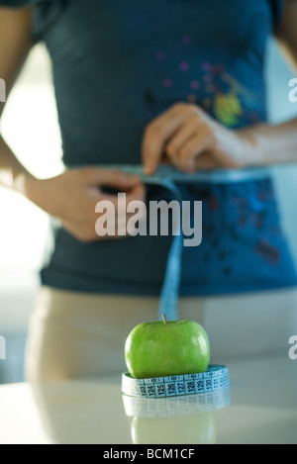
How far apart, point to point, are the surface at (174,337) and the surface at (143,55)? Roughly is fine. Reply in plain English.
Straight-line distance, the surface at (174,337) to the surface at (143,55): 0.39 metres.
What is the depth value of the green apple at pixel (166,349)? Roughly is fine. Answer in a sentence.
The distance from the camera to the green apple at pixel (166,349) is 0.93 metres.
The surface at (143,55) or the surface at (174,337), which one's closer? Answer in a sentence.
Between the surface at (143,55) and the surface at (174,337), the nearer to the camera turns out to be the surface at (174,337).
what depth is the surface at (259,233) at
Roughly is fine. Answer in a sentence.
The range from the camera to the surface at (259,233) is 1.21 metres.
Find out if the surface at (167,282) is farther than 2 metres from the camera
Return a boolean.
false
The surface at (259,233) from the green apple at pixel (166,349), distance? Roughly is fine. Answer in a sentence.
The real-world distance between the surface at (259,233) and the green apple at pixel (166,349) is approximately 0.31 metres.
